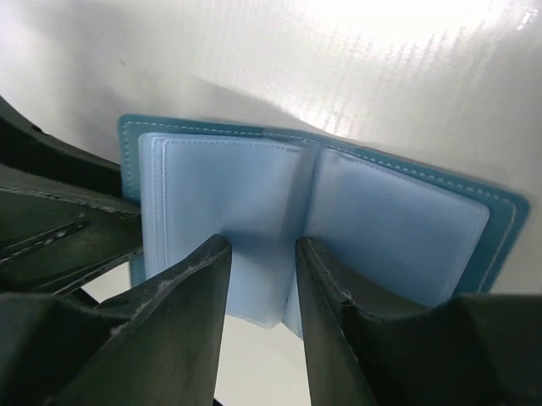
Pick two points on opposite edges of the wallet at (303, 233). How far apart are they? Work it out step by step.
Real span ≈ 14.8 cm
Edge pixels: (123, 191), (495, 278)
Span in the image = √((495 - 123)² + (278 - 191)²) = 382 px
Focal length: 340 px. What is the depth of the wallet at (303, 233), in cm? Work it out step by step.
Distance from the camera = focal length × real span / span in the image = 340 × 14.8 / 382 = 13.2 cm
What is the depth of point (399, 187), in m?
0.123
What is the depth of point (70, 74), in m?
0.194
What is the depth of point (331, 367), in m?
0.075
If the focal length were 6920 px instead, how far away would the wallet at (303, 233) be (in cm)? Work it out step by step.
Distance from the camera = focal length × real span / span in the image = 6920 × 14.8 / 382 = 268.1 cm
